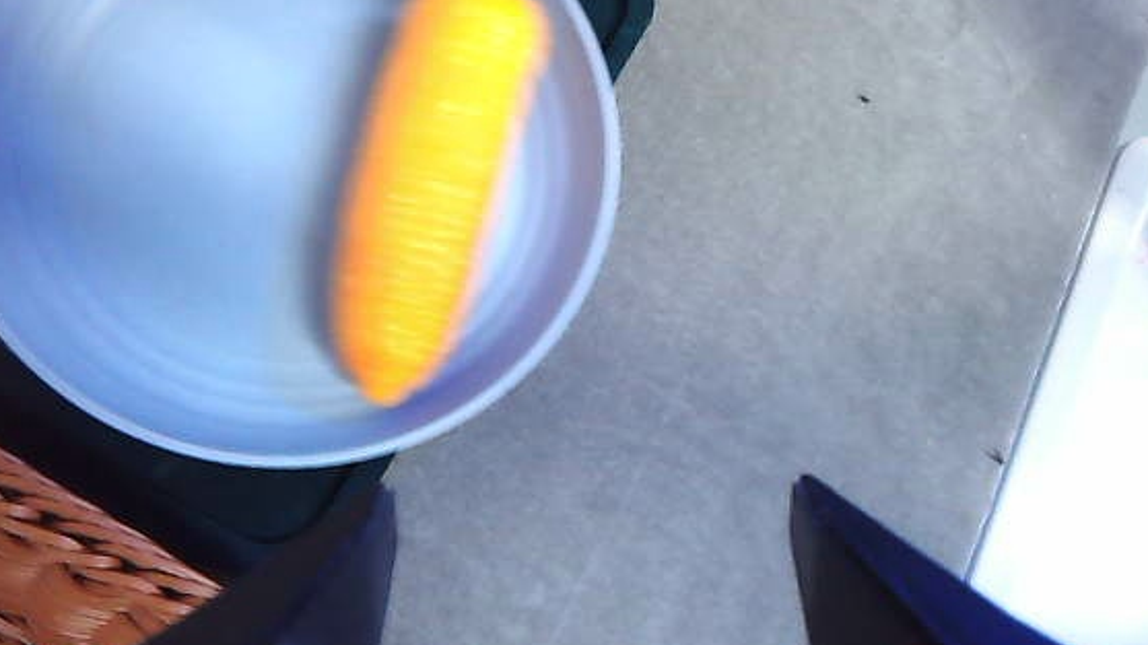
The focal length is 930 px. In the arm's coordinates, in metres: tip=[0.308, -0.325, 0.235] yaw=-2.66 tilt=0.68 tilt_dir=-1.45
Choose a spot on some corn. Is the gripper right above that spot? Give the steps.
Corn: pixel (431, 176)
Where the gripper would land: (434, 528)
Error right in the image ≈ -0.010 m
Error up in the image ≈ 0.106 m
Image right, in the arm's axes = (cos(yaw), sin(yaw)) = (cos(-2.66), sin(-2.66)) = (-0.886, -0.463)
Image up, in the arm's axes = (-sin(yaw), cos(yaw)) = (0.463, -0.886)
Move = error right × image right + error up × image up = -0.010 × (-0.886, -0.463) + 0.106 × (0.463, -0.886) = (0.058, -0.089) m
Goal = tip + move = (0.308, -0.325) + (0.058, -0.089) = (0.366, -0.414) m
Distance to move = √(0.058² + (-0.089)²) = 0.106 m
Lined up (within 0.02 m)? 0.106 ≥ 0.02, so no
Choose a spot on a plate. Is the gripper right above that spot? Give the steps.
Plate: pixel (110, 134)
Where the gripper would land: (434, 528)
Error right in the image ≈ -0.110 m
Error up in the image ≈ 0.125 m
Image right, in the arm's axes = (cos(yaw), sin(yaw)) = (cos(-2.66), sin(-2.66)) = (-0.886, -0.463)
Image up, in the arm's axes = (-sin(yaw), cos(yaw)) = (0.463, -0.886)
Move = error right × image right + error up × image up = -0.110 × (-0.886, -0.463) + 0.125 × (0.463, -0.886) = (0.155, -0.060) m
Goal = tip + move = (0.308, -0.325) + (0.155, -0.060) = (0.463, -0.385) m
Distance to move = √(0.155² + (-0.060)²) = 0.166 m
Lined up (within 0.02 m)? 0.166 ≥ 0.02, so no
